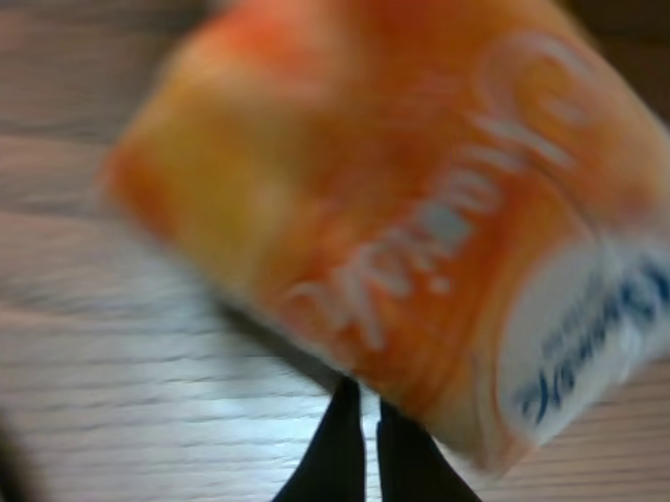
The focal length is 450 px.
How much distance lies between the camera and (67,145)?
7.7cm

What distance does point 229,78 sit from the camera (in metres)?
0.068

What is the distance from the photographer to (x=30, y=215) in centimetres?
8.2

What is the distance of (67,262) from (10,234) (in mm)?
10

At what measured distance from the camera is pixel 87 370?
0.094m

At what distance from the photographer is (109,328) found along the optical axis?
90 millimetres

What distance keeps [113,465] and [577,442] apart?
0.344 ft

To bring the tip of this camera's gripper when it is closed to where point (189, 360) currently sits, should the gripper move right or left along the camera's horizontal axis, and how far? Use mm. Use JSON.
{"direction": "left", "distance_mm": 34}

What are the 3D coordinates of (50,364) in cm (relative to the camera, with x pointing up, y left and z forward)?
(-2.3, 5.7, 9.3)

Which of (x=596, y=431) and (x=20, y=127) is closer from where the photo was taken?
(x=20, y=127)

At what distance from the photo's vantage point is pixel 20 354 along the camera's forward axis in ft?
0.303

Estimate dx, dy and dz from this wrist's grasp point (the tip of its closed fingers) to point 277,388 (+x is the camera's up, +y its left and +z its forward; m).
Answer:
(0.006, 0.016, 0.001)

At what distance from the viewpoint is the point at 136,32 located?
0.232 ft

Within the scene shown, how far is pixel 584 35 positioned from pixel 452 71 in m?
0.024

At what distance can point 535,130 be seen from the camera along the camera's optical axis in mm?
67

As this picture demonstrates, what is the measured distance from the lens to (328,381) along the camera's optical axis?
0.095 meters

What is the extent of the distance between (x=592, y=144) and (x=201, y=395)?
0.285 ft

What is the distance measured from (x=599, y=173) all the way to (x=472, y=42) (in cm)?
2.9

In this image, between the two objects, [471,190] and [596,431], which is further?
[596,431]

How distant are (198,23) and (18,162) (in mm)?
39

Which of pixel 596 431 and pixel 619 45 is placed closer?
pixel 619 45

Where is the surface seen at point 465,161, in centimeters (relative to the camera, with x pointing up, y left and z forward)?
(1.4, -2.0, 6.9)

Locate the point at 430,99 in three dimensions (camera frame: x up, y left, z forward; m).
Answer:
(0.023, -0.014, 0.067)

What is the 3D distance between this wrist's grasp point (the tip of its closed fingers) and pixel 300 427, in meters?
0.013
